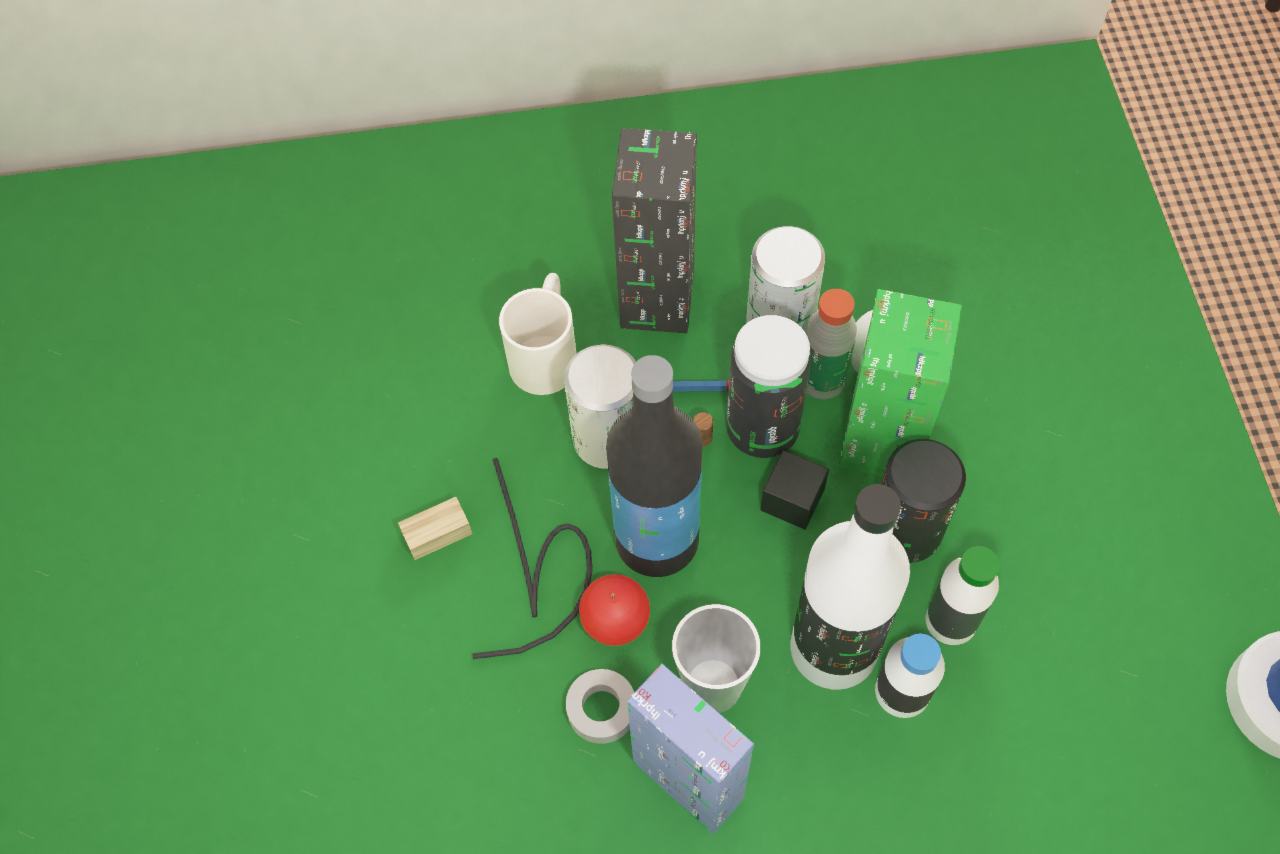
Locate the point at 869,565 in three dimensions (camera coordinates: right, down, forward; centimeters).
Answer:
(16.4, 9.9, 100.9)

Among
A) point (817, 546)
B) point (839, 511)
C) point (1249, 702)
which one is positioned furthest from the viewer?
point (839, 511)

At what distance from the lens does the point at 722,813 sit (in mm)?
1113

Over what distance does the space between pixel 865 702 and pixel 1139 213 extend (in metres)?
0.594

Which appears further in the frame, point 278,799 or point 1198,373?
point 1198,373

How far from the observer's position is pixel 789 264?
126.2 cm

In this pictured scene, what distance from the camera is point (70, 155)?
1492 mm

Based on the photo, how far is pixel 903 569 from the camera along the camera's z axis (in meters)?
1.041

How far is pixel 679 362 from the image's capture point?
1359mm

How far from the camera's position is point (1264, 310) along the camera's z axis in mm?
2320

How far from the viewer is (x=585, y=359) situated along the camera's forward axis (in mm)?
1221

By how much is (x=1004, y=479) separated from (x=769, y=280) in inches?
11.23

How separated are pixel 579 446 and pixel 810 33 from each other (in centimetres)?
53.2

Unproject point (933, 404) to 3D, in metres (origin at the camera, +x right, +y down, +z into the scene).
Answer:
(0.242, -0.019, 1.160)

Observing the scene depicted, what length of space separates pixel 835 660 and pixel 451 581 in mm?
352

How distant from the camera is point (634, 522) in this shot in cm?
115.9

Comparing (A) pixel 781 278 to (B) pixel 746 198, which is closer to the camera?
(A) pixel 781 278

